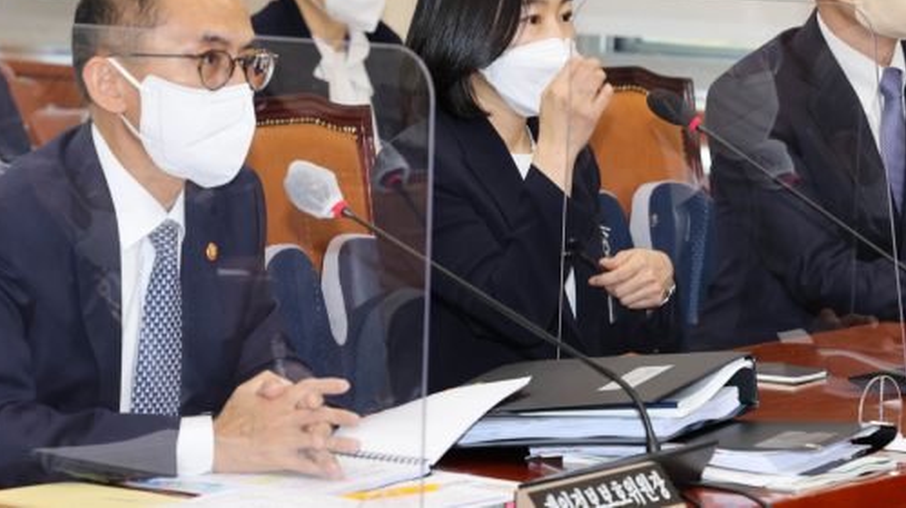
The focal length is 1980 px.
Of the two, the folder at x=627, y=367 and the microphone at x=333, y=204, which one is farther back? folder
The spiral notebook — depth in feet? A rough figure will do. 6
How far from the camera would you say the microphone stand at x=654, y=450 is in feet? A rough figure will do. 6
